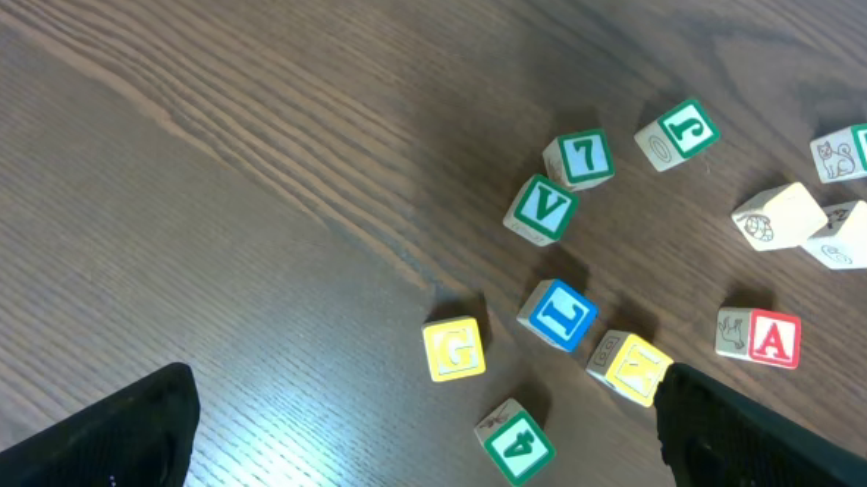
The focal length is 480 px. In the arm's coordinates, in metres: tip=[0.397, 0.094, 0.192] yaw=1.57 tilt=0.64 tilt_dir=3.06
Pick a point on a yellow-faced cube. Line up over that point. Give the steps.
Yellow-faced cube: pixel (451, 335)
Going straight down, the gripper lands at: (401, 336)
Error right in the picture ≈ 0.027 m
Error up in the picture ≈ 0.002 m
Picture right, in the arm's axes = (cos(yaw), sin(yaw)) = (cos(1.57), sin(1.57)) = (0.001, 1.000)
Picture up, in the arm's axes = (-sin(yaw), cos(yaw)) = (-1.000, 0.001)
Move = error right × picture right + error up × picture up = 0.027 × (0.001, 1.000) + 0.002 × (-1.000, 0.001) = (-0.002, 0.027) m
New position = tip + move = (0.397, 0.094) + (-0.002, 0.027) = (0.395, 0.121) m
Distance to move = √((-0.002)² + 0.027²) = 0.027 m
Lined up before the move (within 0.02 m)? 0.027 ≥ 0.02, so no
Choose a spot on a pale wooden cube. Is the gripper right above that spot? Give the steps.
Pale wooden cube: pixel (848, 245)
Going straight down, the gripper lands at: (401, 336)
Error right in the picture ≈ 0.264 m
Error up in the picture ≈ 0.055 m
Picture right, in the arm's axes = (cos(yaw), sin(yaw)) = (cos(1.57), sin(1.57)) = (0.001, 1.000)
Picture up, in the arm's axes = (-sin(yaw), cos(yaw)) = (-1.000, 0.001)
Move = error right × picture right + error up × picture up = 0.264 × (0.001, 1.000) + 0.055 × (-1.000, 0.001) = (-0.055, 0.264) m
New position = tip + move = (0.397, 0.094) + (-0.055, 0.264) = (0.342, 0.358) m
Distance to move = √((-0.055)² + 0.264²) = 0.270 m
Lined up (within 0.02 m)? 0.270 ≥ 0.02, so no
